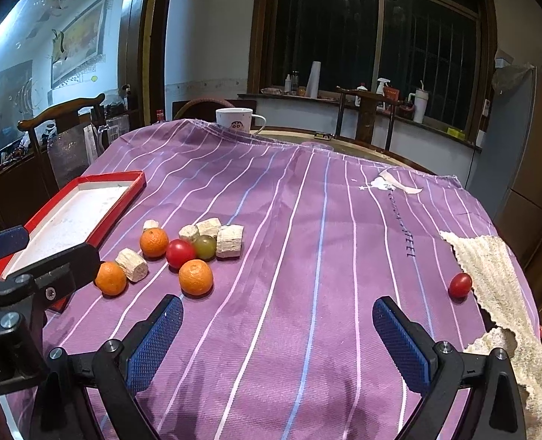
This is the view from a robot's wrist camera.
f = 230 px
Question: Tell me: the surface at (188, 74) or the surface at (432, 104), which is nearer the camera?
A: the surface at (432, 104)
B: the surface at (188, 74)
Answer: A

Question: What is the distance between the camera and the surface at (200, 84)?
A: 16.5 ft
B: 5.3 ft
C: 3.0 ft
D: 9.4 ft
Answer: B

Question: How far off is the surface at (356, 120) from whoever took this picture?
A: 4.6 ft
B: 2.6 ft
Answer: A

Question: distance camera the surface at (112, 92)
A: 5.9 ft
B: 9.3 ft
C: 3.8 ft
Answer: C

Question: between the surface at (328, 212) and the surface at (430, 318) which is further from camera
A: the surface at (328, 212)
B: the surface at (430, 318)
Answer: A

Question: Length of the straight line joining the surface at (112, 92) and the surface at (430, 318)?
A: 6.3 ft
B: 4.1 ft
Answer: A

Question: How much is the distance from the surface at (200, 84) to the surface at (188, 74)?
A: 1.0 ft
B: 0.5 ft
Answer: B

